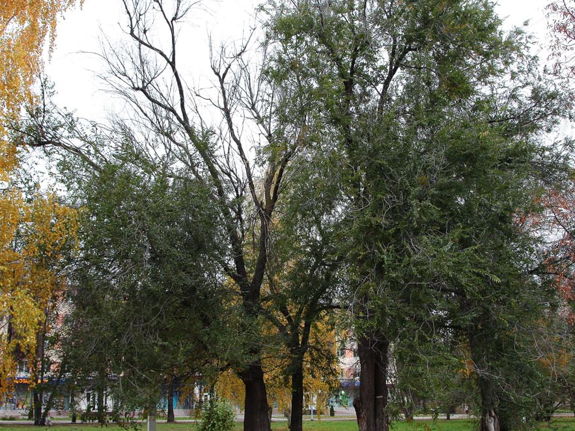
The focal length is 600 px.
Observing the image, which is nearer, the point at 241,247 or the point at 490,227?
the point at 490,227

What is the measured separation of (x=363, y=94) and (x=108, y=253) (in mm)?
7239

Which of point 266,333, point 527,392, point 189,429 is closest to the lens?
point 527,392

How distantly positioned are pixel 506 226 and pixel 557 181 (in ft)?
9.86

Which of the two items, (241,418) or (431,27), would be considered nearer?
(431,27)

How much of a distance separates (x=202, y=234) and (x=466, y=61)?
771cm

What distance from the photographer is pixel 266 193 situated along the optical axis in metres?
17.0

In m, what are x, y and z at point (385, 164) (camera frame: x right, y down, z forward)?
(2.09, -1.09, 12.79)

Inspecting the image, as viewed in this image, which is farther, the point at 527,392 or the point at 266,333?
the point at 266,333

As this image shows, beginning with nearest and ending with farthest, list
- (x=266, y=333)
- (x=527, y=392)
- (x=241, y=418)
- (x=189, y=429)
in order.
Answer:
(x=527, y=392)
(x=266, y=333)
(x=189, y=429)
(x=241, y=418)

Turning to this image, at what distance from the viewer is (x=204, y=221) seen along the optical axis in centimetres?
1423

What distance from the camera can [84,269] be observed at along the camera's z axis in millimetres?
13632

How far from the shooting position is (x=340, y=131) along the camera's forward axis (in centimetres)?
1371

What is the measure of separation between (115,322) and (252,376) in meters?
4.84

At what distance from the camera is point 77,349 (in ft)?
42.5

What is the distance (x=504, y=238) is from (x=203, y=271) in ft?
22.3

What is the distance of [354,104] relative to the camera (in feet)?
47.4

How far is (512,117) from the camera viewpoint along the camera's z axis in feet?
53.1

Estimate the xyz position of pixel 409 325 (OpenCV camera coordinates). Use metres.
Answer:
(2.42, 2.19, 12.01)

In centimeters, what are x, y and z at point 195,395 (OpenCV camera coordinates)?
(-279, 543, 1818)

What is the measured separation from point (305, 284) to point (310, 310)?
960mm

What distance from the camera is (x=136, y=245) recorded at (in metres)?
13.1

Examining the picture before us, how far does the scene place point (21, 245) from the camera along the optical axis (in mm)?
13335
